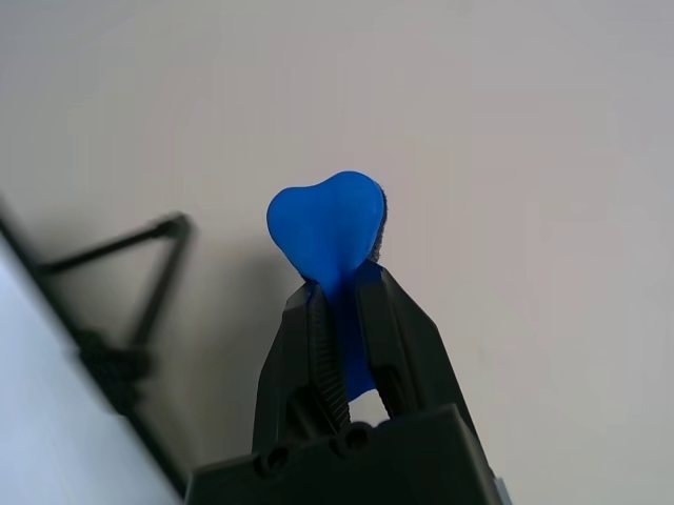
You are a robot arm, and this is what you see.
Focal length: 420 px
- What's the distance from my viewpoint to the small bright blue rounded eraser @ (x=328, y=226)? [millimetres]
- The small bright blue rounded eraser @ (x=328, y=226) is at a depth of 131 mm.
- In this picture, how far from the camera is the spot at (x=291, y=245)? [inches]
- Seen from the camera, the spot at (x=291, y=245) lies at a depth of 5.2 in.
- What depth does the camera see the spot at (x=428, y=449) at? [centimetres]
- The spot at (x=428, y=449) has a depth from the camera of 6.3 cm.
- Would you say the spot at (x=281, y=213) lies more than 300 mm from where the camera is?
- No
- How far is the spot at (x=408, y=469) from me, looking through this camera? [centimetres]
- From the lens, the spot at (x=408, y=469) is about 6.1 cm away.
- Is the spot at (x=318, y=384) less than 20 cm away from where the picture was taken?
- Yes
